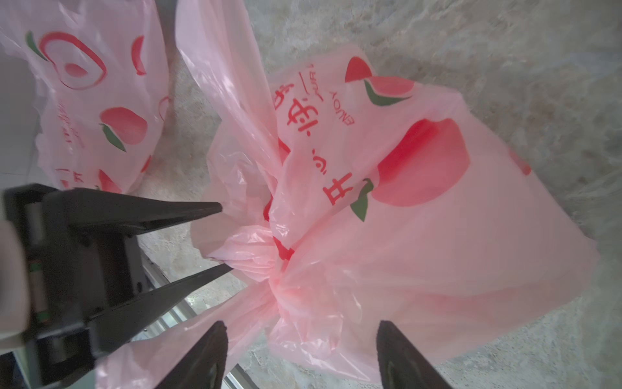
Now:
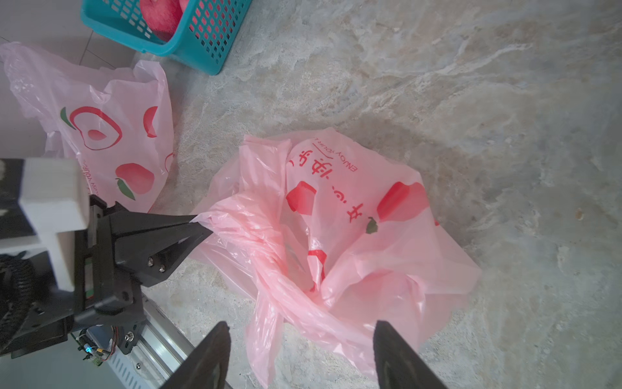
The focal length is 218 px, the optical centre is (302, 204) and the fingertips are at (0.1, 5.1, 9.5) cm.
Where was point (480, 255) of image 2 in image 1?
[585, 236]
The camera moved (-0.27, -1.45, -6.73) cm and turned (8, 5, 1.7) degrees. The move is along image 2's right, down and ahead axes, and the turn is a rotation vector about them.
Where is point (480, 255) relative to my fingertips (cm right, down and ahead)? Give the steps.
Match in image 1: (585, 236)
Lens distortion: small
With the camera's turn undone = (585, 236) rotated by (-8, -5, -1.7) degrees = (546, 255)
Shift in x = 546 − 480 = 66 px
Pixels from centre = 546 − 302 = 244 px
Depth = (focal length × move right − pixels from centre × move ahead) / shift = (218 × (-0.27) − 244 × (-6.73)) / 66 = (-58.86 − (-1642.12)) / 66 = 1583.26 / 66 = 24.0 cm
Right of the camera ≈ 19.8 cm
Down from the camera ≈ 5.2 cm
From the fingertips = (right, down, depth) − fingertips = (19.8, 5.2, 24.0) − (0.1, 5.1, 9.5) = (19.7, 0.1, 14.5) cm
Between the fingers? no
